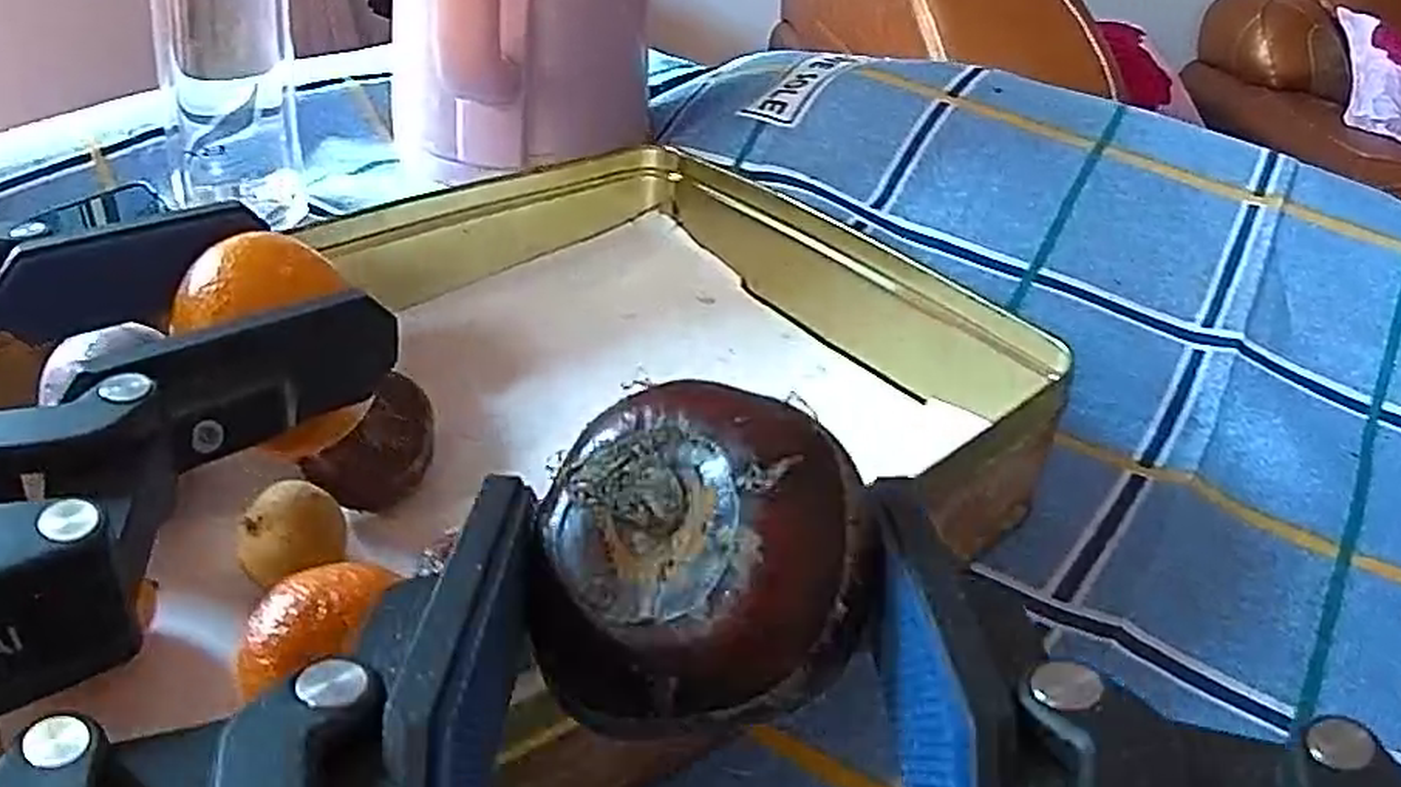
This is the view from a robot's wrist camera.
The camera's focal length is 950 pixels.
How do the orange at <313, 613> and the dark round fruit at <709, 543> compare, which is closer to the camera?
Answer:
dark round fruit
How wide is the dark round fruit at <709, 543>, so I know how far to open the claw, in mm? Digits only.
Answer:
38
